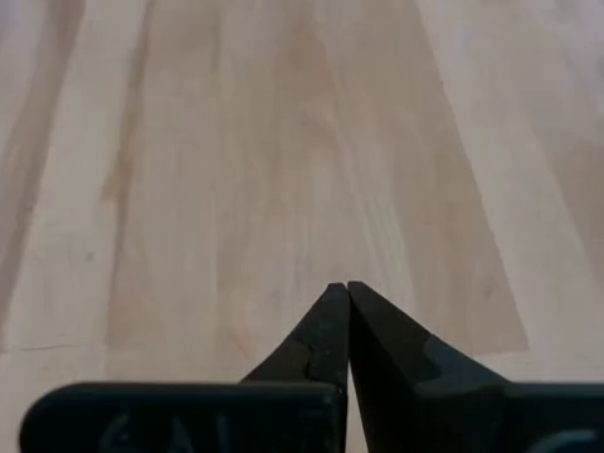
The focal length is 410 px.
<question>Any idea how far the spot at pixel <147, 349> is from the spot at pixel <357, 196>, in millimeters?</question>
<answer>The real-world distance between the spot at pixel <147, 349> and the spot at pixel <357, 196> is approximately 124 mm.</answer>
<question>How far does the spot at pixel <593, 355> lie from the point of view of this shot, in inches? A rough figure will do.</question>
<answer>The distance between the lens and the spot at pixel <593, 355> is 7 in.</answer>
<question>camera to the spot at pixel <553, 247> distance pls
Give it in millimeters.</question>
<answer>In this image, the depth of the spot at pixel <553, 247> is roughly 204 mm.</answer>
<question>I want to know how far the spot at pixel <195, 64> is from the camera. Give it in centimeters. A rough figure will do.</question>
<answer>In this image, the depth of the spot at pixel <195, 64> is roughly 26 cm.</answer>
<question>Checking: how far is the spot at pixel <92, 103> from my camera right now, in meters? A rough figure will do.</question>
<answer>From where the picture was taken, the spot at pixel <92, 103> is about 0.24 m away.</answer>
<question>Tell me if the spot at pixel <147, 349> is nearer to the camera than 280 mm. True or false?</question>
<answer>true</answer>
